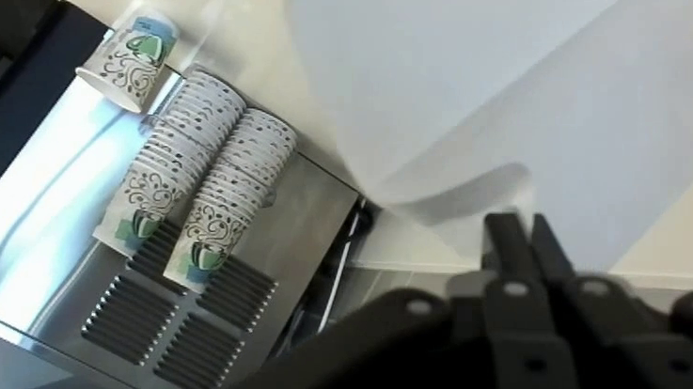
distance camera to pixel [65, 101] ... 103.7 centimeters
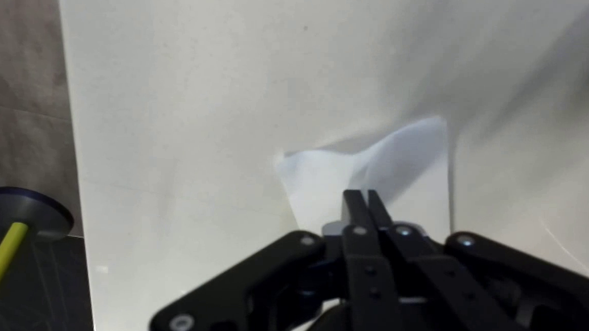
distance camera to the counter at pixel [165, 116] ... 16.2 centimeters
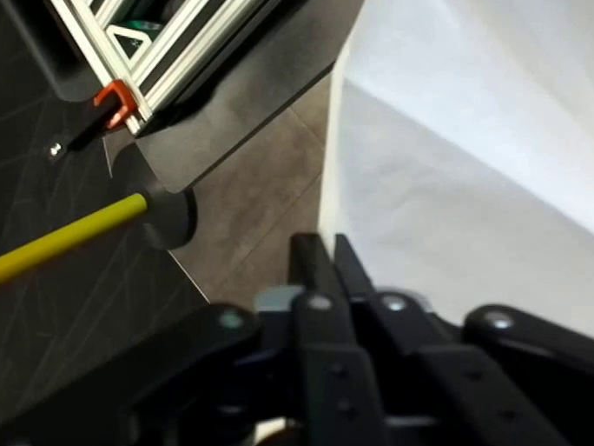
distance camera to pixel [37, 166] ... 244.8 centimeters
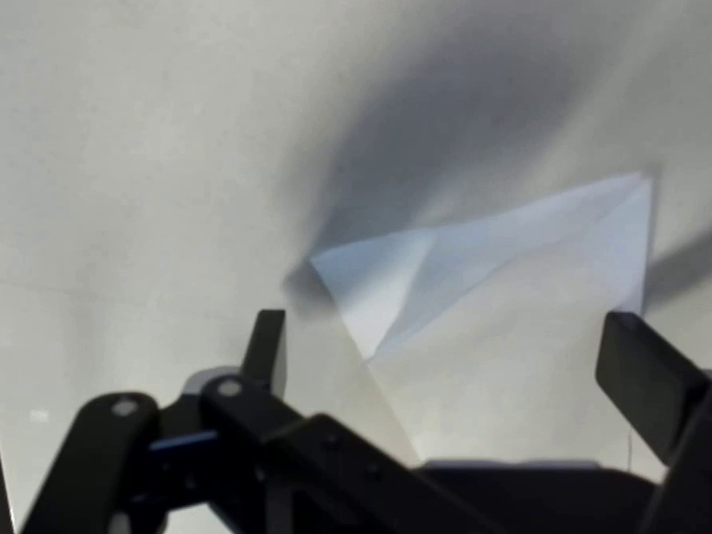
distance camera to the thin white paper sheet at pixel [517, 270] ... 16.4 centimeters
